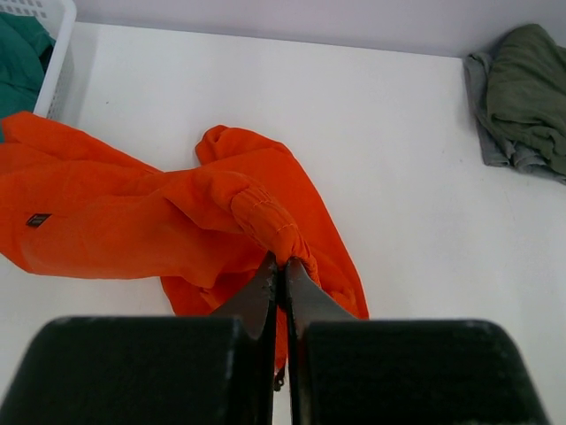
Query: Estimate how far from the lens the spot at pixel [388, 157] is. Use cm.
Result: 57.1 centimetres
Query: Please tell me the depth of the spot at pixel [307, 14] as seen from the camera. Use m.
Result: 0.575 metres
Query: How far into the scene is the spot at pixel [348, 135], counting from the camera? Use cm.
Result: 57.2 centimetres
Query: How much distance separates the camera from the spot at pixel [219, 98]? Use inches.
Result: 22.0 inches
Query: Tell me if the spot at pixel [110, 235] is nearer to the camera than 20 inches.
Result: Yes
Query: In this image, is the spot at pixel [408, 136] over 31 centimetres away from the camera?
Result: Yes
